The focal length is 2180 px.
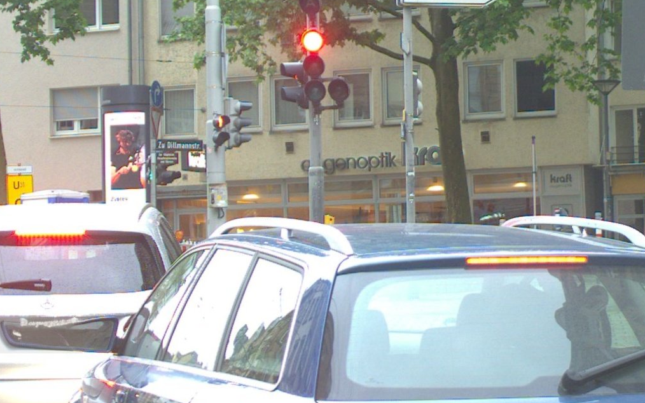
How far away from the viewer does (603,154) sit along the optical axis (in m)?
56.7

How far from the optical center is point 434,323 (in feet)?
17.9

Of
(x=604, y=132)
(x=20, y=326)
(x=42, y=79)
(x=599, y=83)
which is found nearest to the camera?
(x=20, y=326)

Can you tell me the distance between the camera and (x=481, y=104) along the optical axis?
58.1m

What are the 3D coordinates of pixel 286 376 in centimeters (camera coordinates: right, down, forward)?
(-9, 45, 570)

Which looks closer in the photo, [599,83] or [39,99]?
[599,83]

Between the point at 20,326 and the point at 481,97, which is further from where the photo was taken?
the point at 481,97

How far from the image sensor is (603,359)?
579 centimetres

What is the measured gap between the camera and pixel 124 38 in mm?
63930

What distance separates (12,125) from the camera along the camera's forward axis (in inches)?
2105

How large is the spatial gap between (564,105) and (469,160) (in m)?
13.2

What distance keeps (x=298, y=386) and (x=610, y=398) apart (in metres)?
0.83

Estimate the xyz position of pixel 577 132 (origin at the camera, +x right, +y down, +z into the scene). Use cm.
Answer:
(668, -181, 5702)

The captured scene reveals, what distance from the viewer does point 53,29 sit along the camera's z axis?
53634 mm

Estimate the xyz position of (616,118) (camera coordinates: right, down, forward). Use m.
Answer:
(7.79, -2.18, 57.45)

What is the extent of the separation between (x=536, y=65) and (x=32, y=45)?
1625 cm

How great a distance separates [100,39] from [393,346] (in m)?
58.9

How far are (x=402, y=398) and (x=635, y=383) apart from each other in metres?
0.59

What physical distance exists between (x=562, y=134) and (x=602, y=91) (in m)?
1.57

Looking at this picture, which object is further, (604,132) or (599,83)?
(604,132)

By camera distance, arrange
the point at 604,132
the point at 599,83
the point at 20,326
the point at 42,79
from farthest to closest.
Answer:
the point at 42,79 → the point at 604,132 → the point at 599,83 → the point at 20,326

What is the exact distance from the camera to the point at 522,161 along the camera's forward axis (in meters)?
57.6

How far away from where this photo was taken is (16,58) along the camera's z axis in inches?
2578
